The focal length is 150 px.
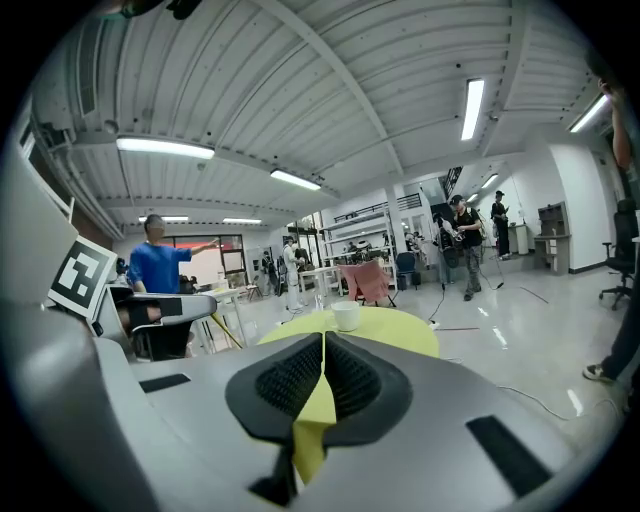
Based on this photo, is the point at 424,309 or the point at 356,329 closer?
the point at 356,329

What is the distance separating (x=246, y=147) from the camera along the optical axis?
2.11 metres

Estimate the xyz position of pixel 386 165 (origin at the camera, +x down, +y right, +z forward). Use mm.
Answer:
(-2368, 1610, 3355)

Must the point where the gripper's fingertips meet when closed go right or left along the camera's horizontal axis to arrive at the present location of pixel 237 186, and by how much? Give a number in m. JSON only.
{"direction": "left", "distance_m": 2.080}

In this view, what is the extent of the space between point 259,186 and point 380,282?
3.56 m

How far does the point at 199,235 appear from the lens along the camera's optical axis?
16.246 ft

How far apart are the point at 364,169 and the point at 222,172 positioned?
329.7 cm

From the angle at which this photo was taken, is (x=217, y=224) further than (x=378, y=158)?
Yes

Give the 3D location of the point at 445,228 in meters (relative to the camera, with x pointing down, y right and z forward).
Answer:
(-0.637, 2.592, 2.686)

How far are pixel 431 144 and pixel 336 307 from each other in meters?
3.99

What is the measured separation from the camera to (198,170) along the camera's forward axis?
2.24m

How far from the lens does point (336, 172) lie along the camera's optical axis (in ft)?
11.51

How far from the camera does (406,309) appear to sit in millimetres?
2270

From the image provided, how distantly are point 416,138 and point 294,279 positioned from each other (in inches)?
157.13

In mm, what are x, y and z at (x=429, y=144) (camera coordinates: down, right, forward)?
(-2477, 2305, 2433)

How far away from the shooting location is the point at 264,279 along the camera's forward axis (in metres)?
5.42

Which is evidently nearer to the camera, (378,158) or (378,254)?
(378,158)

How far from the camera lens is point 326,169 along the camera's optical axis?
10.015 ft

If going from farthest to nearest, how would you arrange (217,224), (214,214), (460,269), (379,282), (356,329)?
1. (217,224)
2. (214,214)
3. (460,269)
4. (379,282)
5. (356,329)

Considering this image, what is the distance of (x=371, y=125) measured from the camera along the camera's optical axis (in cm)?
201.5

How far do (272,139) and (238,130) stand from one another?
0.57 metres

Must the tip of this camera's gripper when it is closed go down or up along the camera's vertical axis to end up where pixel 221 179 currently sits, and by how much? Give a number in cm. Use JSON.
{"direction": "up", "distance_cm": 179.6}

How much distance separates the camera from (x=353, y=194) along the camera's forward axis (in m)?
4.50

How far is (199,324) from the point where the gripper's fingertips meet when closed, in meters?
2.13

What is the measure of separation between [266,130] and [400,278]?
12.999 feet

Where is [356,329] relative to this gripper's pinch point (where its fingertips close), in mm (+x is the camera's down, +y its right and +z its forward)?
(233, 141, 467)

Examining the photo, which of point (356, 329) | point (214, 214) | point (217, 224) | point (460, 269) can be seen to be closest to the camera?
point (356, 329)
